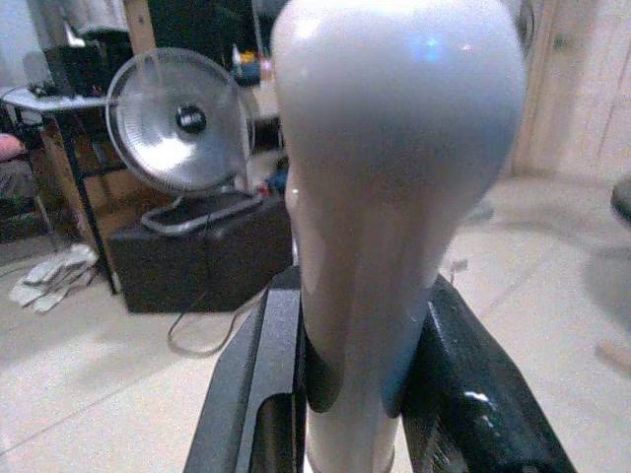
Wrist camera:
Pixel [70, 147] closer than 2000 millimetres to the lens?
Yep
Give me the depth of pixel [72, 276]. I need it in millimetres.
1398 millimetres
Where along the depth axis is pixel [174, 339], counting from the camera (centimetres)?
116.1 centimetres
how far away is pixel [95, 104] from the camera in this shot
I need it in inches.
45.9 inches
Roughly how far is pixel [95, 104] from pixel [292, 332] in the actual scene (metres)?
1.338 metres
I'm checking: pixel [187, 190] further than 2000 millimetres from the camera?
Nope
